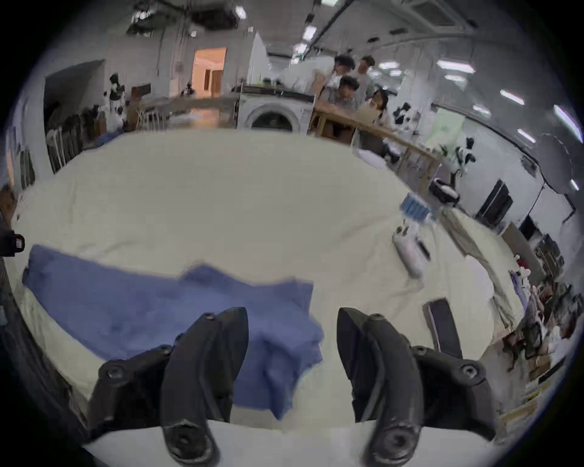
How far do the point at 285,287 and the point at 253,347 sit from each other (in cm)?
8.8

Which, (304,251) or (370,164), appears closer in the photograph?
(304,251)

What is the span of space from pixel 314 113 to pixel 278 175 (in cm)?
114.8

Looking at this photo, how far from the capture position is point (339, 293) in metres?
0.240

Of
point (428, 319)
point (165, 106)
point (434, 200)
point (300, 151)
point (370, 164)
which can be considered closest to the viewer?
point (428, 319)

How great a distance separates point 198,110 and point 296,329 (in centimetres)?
175.9

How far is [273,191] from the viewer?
387mm

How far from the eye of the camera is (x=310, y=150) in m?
0.688

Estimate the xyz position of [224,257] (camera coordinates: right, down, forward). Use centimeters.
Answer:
(-10.1, 3.5, 24.3)

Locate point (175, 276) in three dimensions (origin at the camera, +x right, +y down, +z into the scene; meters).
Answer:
(-0.163, 0.060, 0.202)

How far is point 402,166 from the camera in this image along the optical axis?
216.0cm

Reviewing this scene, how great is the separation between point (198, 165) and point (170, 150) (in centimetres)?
22.3

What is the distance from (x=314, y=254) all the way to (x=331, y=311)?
9.9 cm

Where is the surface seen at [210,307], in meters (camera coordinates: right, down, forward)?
(-0.098, 0.089, 0.181)

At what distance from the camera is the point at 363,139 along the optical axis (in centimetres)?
203.2

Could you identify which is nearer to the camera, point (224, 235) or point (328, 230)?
point (224, 235)

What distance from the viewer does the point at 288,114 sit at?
1.163 metres

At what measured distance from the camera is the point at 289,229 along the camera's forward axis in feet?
1.029

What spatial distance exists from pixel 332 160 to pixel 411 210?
0.359 m

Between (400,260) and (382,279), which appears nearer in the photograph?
(382,279)

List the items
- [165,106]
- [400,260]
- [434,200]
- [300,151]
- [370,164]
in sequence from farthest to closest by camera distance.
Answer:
[434,200], [165,106], [370,164], [300,151], [400,260]

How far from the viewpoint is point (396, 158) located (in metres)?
3.356

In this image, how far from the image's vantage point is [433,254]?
361 millimetres
